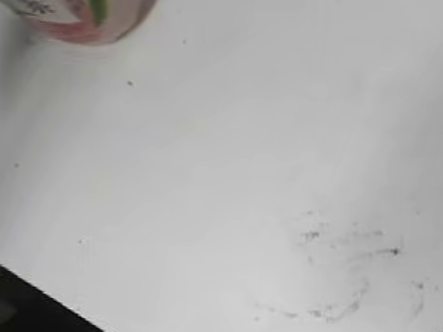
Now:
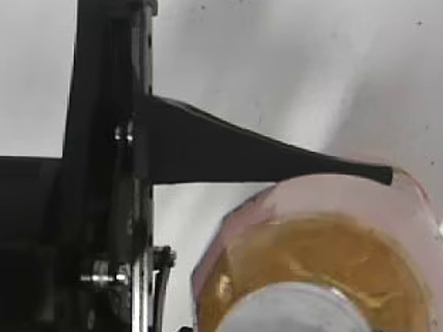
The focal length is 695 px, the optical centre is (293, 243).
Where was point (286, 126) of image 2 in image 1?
hidden
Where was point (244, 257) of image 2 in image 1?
out of view
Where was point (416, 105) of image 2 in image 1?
out of view
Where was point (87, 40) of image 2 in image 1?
out of view
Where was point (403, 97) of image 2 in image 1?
out of view
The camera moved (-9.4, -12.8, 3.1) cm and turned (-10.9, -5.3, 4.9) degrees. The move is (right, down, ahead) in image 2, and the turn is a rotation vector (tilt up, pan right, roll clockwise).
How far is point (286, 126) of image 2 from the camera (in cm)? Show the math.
In image 1: hidden, so can't triangulate
Depth by eye ≈ 31.7 cm
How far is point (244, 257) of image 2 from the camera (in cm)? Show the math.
In image 1: out of view, so can't triangulate
Depth by eye ≈ 15.3 cm
